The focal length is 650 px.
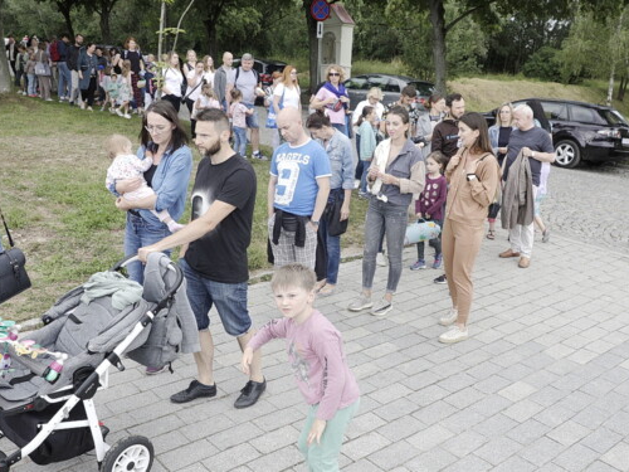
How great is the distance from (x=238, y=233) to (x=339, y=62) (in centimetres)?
2331

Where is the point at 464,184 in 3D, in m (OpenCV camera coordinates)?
(1.29, -0.44, 5.56)

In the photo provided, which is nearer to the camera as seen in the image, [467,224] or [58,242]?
[467,224]

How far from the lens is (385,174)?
5.88 metres

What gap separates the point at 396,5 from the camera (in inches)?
945

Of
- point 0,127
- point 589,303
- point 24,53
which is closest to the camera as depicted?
point 589,303

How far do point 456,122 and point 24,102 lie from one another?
14.2 metres

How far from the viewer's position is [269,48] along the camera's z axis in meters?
47.0

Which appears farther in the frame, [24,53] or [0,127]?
[24,53]

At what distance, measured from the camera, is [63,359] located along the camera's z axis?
10.9 ft

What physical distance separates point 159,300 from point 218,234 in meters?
0.71

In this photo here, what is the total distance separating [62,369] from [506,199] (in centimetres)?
573

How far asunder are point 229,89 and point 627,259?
7459mm

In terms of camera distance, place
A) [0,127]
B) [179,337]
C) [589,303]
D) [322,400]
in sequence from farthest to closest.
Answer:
[0,127], [589,303], [179,337], [322,400]

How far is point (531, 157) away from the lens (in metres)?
7.74

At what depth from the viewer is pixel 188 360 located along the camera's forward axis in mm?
5188

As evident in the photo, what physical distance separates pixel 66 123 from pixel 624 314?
13326mm

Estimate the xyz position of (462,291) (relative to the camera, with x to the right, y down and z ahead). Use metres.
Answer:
(1.29, 0.48, 5.66)

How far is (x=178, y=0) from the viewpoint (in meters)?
33.3

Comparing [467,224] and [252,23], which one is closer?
[467,224]

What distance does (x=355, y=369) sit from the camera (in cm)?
515

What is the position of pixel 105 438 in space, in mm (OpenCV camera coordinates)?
(-1308, 1265, 4028)

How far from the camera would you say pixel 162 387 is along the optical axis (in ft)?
15.5
